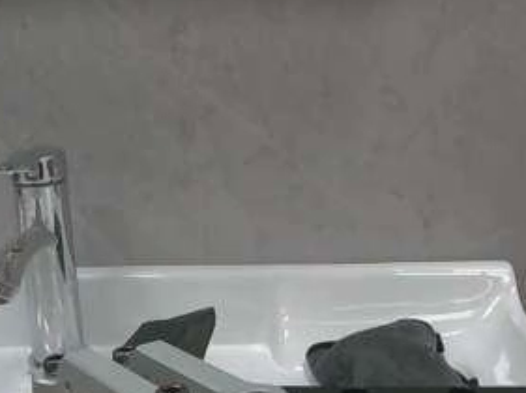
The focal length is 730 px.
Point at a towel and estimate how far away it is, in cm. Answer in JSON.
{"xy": [382, 356], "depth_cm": 52.1}
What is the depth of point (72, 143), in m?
0.629
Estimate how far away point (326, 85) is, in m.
0.626
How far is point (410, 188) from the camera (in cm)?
64.4
